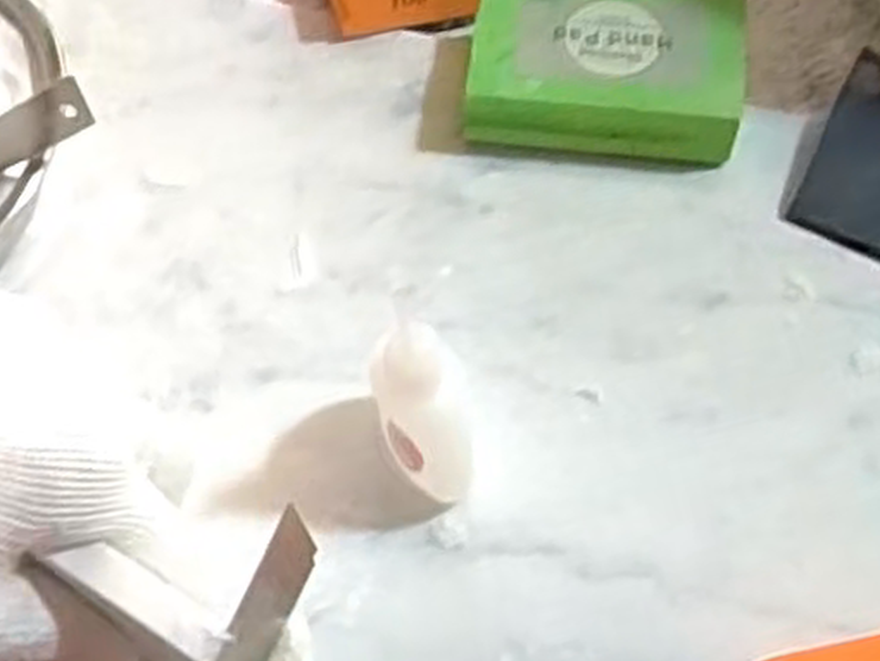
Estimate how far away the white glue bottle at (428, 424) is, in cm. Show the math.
Endpoints: (406, 322), (443, 504)
Actual span: about 5.3 cm
Span in the image = sqrt((443 - 406)^2 + (504 - 322)^2) = 186 px
Focal length: about 1170 px
Distance from the camera = focal length * actual span / span in the image = 1170 * 5.3 / 186 = 33.3 cm
